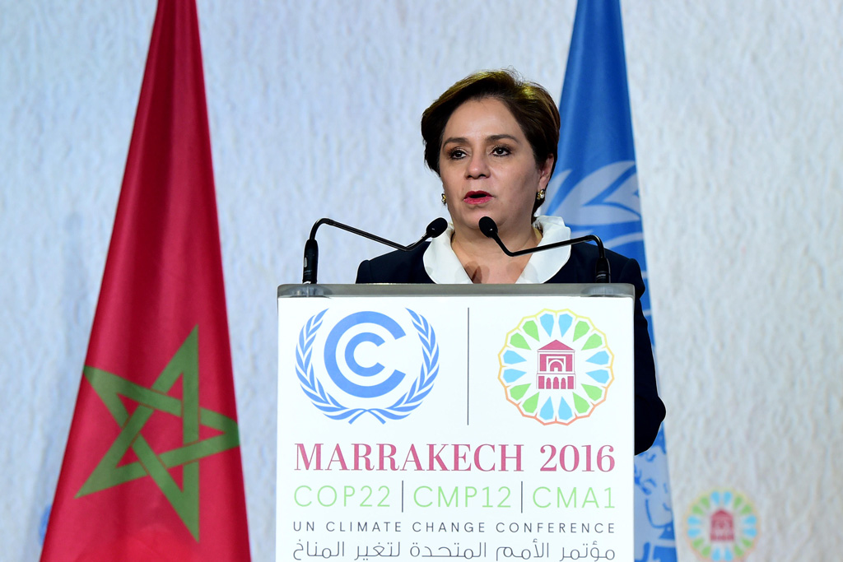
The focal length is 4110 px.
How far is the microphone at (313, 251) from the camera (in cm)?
647.6
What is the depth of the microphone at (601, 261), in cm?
647.1
